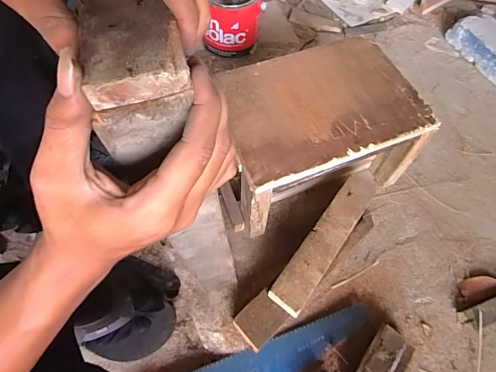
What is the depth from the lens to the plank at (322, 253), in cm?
62.2
